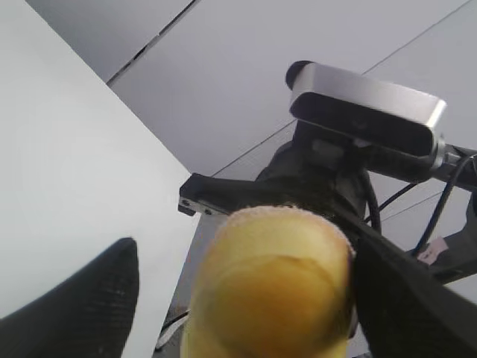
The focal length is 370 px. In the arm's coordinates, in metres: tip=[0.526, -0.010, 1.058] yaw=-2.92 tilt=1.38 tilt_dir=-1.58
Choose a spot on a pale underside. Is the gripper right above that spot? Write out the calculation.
Pale underside: at (272, 286)
Where the gripper would land: (246, 263)
Offset right in the image ≈ -0.002 m
Offset up in the image ≈ -0.014 m
Image right, in the arm's axes = (cos(yaw), sin(yaw)) = (cos(-2.92), sin(-2.92)) = (-0.976, -0.220)
Image up, in the arm's axes = (-sin(yaw), cos(yaw)) = (0.220, -0.976)
Move = offset right * image right + offset up * image up = -0.002 * (-0.976, -0.220) + (-0.014) * (0.220, -0.976) = (-0.001, 0.014) m
Target = tip + move = (0.526, -0.010) + (-0.001, 0.014) = (0.525, 0.004) m
Length of the move = sqrt((-0.001)^2 + 0.014^2) = 0.014 m
Lined up (within 0.02 m)? 0.014 < 0.02, so yes
